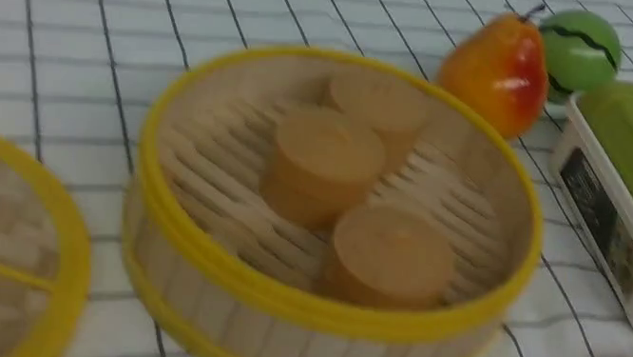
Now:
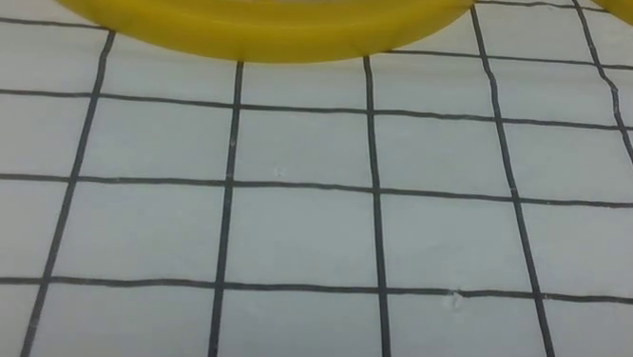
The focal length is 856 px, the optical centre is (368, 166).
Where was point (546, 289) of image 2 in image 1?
out of view
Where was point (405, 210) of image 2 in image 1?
out of view
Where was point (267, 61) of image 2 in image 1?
out of view
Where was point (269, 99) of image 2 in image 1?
out of view
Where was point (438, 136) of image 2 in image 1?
out of view
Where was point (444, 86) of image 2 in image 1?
out of view
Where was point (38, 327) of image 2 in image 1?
out of view
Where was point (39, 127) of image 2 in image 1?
out of view
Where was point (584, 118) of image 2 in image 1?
out of view
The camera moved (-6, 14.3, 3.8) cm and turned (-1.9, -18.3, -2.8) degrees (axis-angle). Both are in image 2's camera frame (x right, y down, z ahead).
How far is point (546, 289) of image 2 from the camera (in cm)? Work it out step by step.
Match in image 1: out of view, so can't triangulate
Depth: about 26.8 cm
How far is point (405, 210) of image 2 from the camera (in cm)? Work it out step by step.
Match in image 1: out of view, so can't triangulate
Depth: about 28.2 cm
